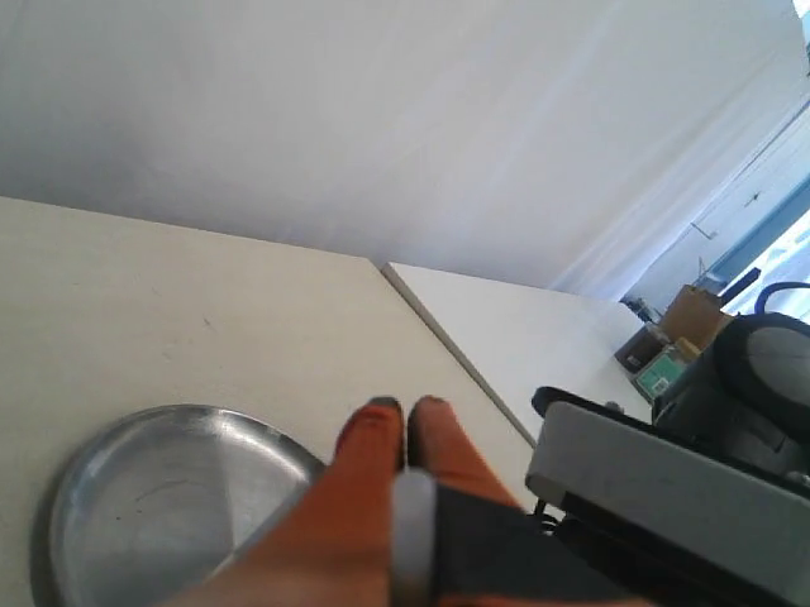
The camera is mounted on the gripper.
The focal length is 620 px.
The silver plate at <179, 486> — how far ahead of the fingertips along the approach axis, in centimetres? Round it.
Something like 29 centimetres.

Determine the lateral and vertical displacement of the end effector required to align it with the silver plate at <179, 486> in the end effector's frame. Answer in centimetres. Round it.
It's 17 centimetres to the left and 24 centimetres down.

